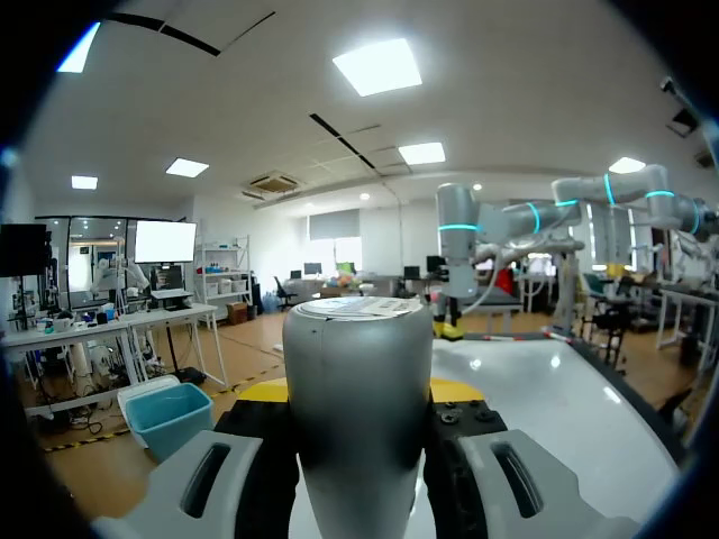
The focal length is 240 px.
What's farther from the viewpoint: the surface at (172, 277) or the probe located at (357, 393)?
the surface at (172, 277)

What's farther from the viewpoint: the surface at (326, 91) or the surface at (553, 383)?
the surface at (326, 91)

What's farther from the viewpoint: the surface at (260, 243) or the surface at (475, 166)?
the surface at (260, 243)

